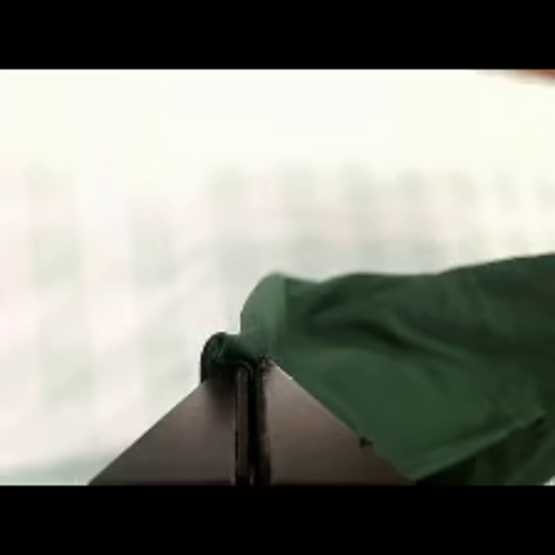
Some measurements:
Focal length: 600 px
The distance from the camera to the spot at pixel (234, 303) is 54.5 cm.
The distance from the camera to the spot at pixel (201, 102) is 57.3 cm.
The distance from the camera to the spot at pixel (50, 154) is 49.5 cm.
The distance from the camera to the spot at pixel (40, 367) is 45.9 cm.
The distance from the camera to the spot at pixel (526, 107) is 82.8 cm.
